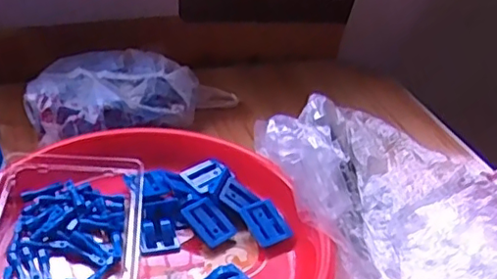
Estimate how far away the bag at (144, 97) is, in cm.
65.2
